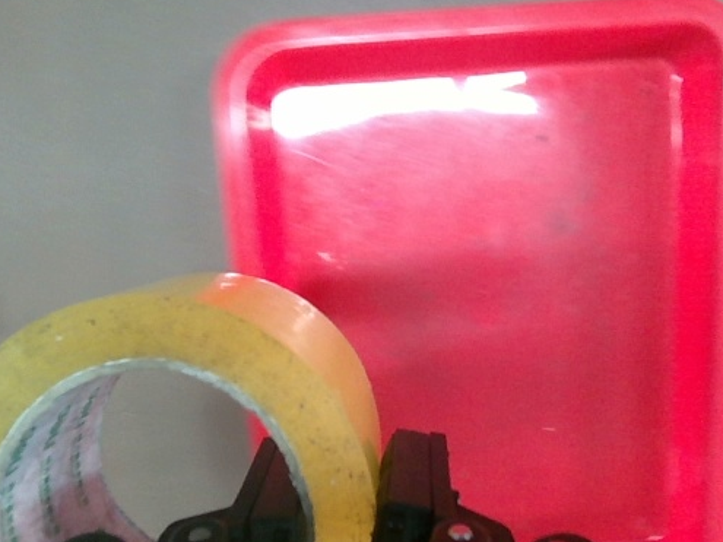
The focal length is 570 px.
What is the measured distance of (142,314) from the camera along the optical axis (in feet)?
0.411

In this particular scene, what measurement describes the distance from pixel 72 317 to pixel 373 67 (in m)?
0.217

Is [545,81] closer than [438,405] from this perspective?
Yes

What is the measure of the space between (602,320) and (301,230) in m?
0.178

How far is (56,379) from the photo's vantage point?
127 mm

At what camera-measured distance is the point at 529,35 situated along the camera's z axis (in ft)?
0.907

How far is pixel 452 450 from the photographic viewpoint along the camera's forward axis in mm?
332

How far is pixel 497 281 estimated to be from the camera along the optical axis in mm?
315

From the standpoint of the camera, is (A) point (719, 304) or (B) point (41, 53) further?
(B) point (41, 53)

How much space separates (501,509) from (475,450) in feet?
0.138

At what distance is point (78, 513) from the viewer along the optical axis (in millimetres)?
161

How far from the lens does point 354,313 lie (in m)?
0.323

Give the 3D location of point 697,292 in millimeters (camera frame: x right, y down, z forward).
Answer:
(182, 12, 297)

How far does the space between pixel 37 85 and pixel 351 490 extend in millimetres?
297

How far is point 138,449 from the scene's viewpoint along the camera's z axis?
1.134 feet

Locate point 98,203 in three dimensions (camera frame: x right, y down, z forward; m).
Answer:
(-0.147, -0.038, 0.324)

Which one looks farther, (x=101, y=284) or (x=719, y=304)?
(x=101, y=284)

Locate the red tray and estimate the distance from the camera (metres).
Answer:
[675, 371], 0.314 metres

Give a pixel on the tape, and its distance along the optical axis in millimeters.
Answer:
(136,430), 344 millimeters
